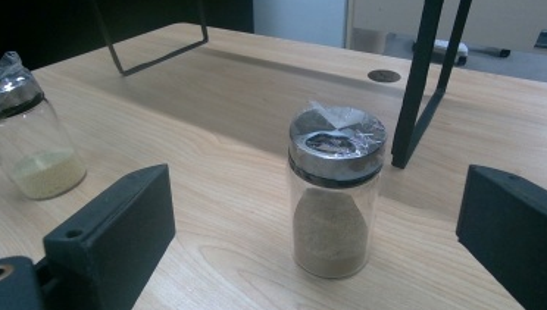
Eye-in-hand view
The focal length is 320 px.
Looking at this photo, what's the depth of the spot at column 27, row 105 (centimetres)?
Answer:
31.8 cm.
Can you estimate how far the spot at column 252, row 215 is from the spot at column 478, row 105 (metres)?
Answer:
0.386 m.
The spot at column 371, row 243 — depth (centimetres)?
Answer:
28.3 cm.
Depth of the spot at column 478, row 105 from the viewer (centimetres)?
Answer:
46.7 cm.
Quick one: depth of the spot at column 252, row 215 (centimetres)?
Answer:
31.7 cm.
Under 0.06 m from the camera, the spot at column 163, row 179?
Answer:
No.
